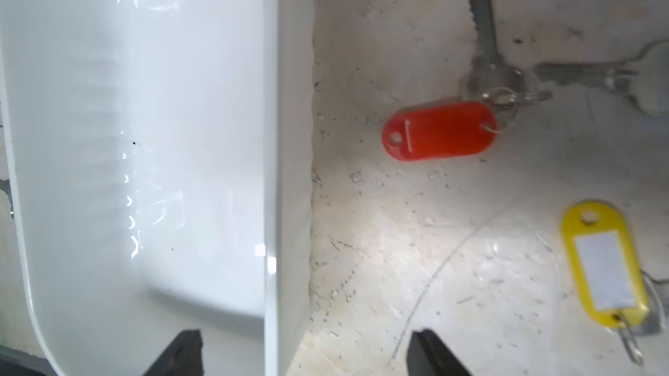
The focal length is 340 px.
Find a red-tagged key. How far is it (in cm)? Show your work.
Location: (445, 129)
Opposite edges: (436, 104), (442, 157)
Apparent size = sqrt((442 - 436)**2 + (157 - 104)**2) = 53 px
True size ~ 2.2 cm
Depth = focal length * true size / apparent size = 340 * 2.2 / 53 = 14.1 cm
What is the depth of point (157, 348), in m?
0.219
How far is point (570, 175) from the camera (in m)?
0.140
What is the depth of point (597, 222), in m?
0.137
